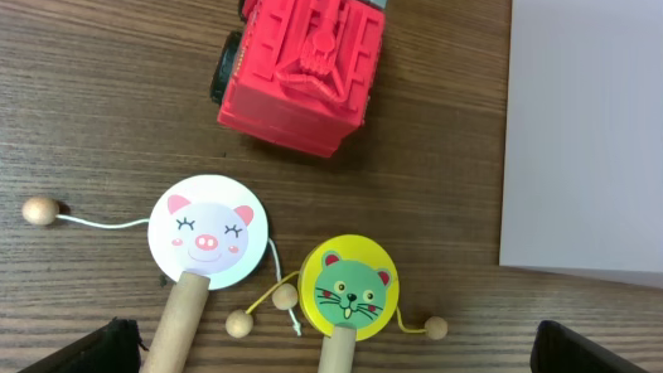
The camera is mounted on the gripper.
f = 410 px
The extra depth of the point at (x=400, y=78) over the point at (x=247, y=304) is 4.4 cm.
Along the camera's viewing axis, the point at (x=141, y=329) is 16.8 cm out.
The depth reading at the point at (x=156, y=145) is 18.1 cm.
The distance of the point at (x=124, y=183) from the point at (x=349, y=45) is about 11.0 cm.
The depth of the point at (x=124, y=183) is 17.4 cm.
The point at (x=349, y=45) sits 14.3 cm from the camera.
